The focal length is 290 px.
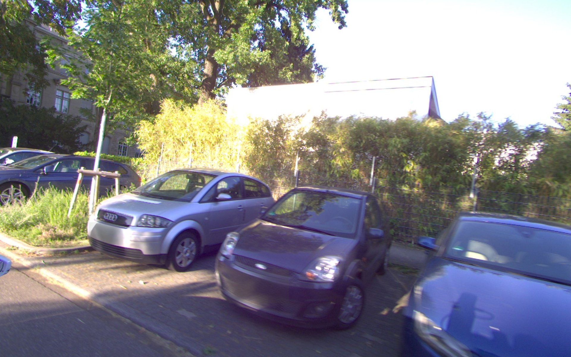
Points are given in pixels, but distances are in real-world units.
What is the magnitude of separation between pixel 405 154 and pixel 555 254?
4712mm

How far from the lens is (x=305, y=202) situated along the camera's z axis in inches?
207

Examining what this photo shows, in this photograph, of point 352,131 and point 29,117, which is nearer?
point 352,131

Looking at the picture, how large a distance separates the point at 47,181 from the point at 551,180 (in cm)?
1251

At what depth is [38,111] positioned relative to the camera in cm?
3321

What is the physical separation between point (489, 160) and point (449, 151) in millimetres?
1530

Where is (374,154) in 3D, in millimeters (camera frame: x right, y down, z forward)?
(2614, -914, 8718)

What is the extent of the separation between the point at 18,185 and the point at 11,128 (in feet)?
95.7

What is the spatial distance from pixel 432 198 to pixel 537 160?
7.91 feet

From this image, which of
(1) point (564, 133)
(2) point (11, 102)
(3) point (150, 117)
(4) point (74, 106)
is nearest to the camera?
(1) point (564, 133)

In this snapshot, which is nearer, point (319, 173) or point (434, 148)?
point (434, 148)

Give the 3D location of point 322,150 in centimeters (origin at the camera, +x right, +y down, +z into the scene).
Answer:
(114, -112, 936)

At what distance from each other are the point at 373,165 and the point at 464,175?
2666 millimetres

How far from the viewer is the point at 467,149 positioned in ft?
24.8

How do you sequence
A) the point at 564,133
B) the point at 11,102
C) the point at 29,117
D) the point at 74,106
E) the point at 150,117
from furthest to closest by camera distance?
the point at 74,106
the point at 11,102
the point at 29,117
the point at 150,117
the point at 564,133

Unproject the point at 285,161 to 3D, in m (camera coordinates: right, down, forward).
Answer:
(-0.06, -0.84, 10.02)

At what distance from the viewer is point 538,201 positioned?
7209 mm

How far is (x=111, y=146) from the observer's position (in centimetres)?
4851

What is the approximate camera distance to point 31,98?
3896 cm

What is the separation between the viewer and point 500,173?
7.76m

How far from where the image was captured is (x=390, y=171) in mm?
8439

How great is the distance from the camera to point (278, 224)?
3.83 meters

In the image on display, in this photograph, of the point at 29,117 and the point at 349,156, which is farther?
the point at 29,117
